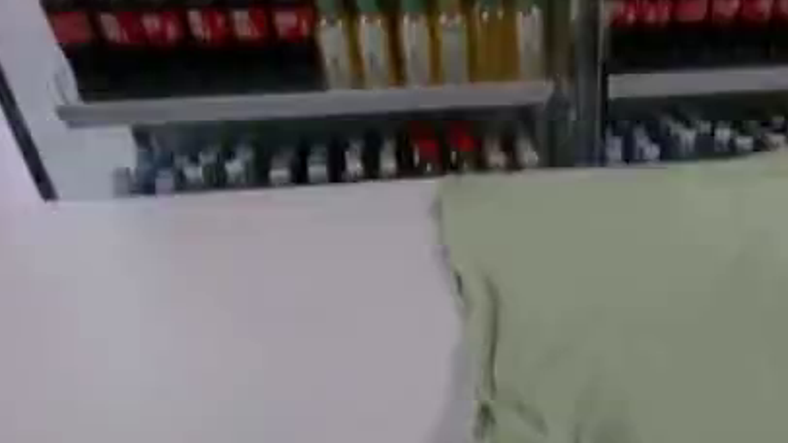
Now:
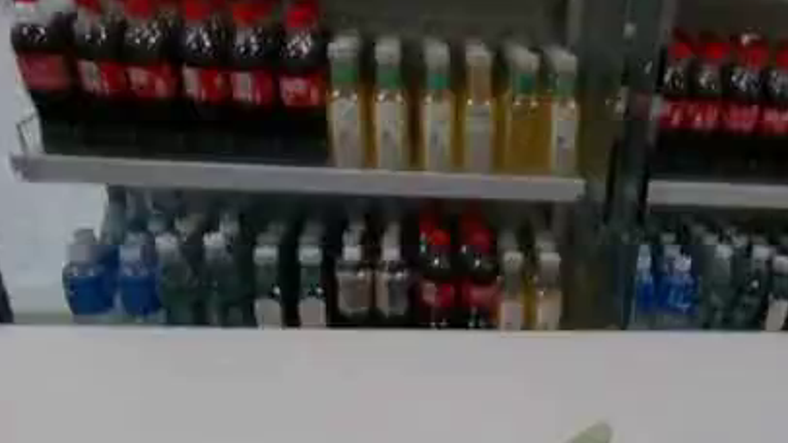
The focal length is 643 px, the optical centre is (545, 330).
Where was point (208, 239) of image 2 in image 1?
[229, 167]
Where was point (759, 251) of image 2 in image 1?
[721, 133]
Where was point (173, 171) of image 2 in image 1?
[192, 107]
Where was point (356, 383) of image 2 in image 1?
[356, 213]
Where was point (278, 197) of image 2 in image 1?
[282, 123]
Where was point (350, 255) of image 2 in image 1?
[352, 169]
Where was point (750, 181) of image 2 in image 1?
[705, 68]
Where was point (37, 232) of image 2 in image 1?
[77, 182]
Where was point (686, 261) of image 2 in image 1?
[655, 149]
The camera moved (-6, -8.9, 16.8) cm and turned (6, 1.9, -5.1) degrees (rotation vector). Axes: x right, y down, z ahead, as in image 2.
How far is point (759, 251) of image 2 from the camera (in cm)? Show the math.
In image 1: (721, 133)
Lens distortion: small
Corrected for the turn = (721, 133) rotated by (-6, -1.9, 5.1) degrees = (708, 221)
Shift in x = 708 - 759 = -51 px
Pixels from centre = 708 - 545 = 163 px
Depth = (focal length · move right - pixels from centre · move ahead) / shift = (643 · (-6) - 163 · 16.8) / (-51) = (-3858 - 2738.4) / (-51) = -6596.4 / (-51) = 129.3 cm
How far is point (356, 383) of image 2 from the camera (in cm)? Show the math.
In image 1: (356, 213)
Lens distortion: small
Corrected for the turn = (356, 213) rotated by (-6, -1.9, 5.1) degrees = (344, 263)
Shift in y = 263 - 383 = -120 px
Pixels from centre = 263 - 330 = -67 px
Depth = (focal length · move down - pixels from centre · move ahead) / shift = (643 · (-8.9) - (-67) · 16.8) / (-120) = (-5722.7 - (-1125.6)) / (-120) = -4597.1 / (-120) = 38.3 cm
